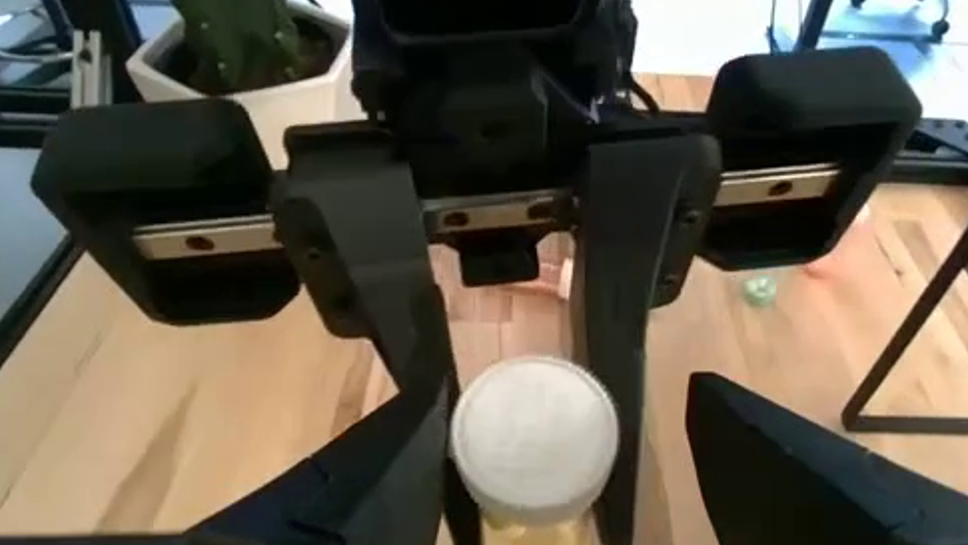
true width of the white cap at (533,418) (mm) = 25
depth to the white cap at (533,418) (mm) = 100
